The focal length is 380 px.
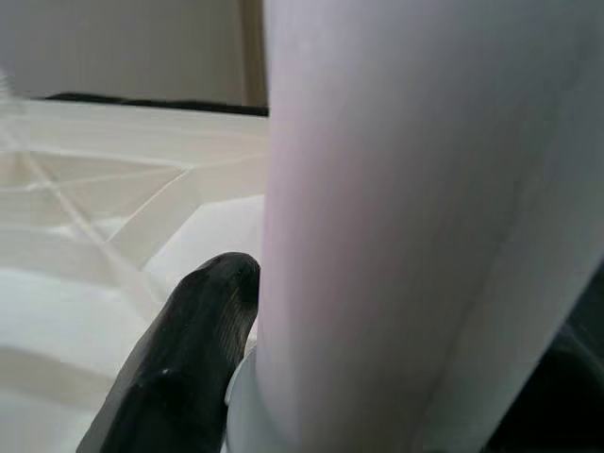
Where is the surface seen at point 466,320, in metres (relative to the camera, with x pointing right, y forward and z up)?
(0.024, 0.055, -0.014)

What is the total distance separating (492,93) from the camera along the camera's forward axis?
4.4 centimetres

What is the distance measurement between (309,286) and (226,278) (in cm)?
2.2

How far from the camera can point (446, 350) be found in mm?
57

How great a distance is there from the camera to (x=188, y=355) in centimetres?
5.9

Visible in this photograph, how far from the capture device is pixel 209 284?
73mm

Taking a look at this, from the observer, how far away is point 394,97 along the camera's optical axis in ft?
0.156

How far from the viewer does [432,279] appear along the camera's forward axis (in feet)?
0.171

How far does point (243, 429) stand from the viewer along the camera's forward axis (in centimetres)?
6.2

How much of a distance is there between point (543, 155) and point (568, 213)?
0.039ft

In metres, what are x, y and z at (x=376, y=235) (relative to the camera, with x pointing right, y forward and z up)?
(0.010, 0.052, -0.002)

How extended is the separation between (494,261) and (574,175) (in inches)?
0.60

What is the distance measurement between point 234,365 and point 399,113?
5.1cm

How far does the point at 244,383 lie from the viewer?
6.8 cm

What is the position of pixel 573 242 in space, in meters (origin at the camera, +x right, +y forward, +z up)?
(0.040, 0.056, -0.003)

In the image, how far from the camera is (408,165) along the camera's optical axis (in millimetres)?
48
